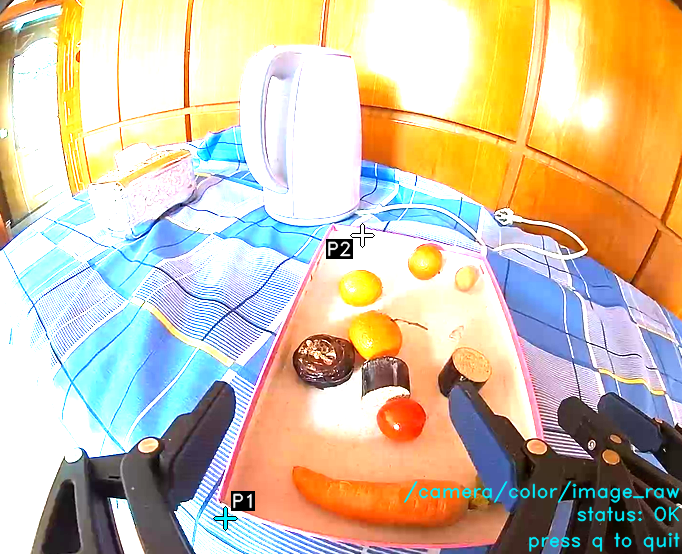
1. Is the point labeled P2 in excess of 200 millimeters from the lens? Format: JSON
{"estimate": true}
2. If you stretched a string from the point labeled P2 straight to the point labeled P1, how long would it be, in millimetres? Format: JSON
{"estimate_mm": 304}
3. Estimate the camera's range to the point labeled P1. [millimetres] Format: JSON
{"estimate_mm": 115}
